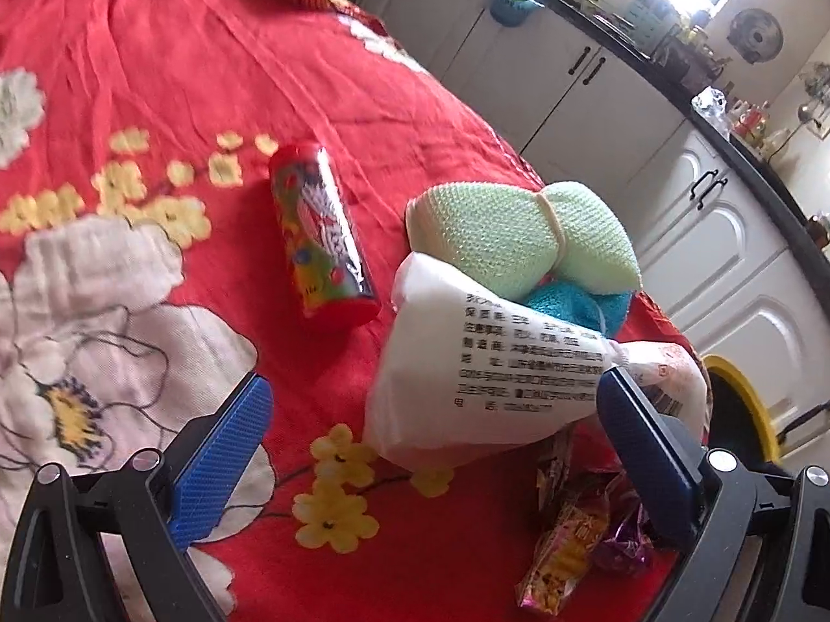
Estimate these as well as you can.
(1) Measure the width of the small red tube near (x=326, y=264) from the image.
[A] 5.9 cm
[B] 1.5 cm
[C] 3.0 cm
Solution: C
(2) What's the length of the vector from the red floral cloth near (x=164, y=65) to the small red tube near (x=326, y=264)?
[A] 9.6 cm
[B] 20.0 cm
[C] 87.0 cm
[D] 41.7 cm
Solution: B
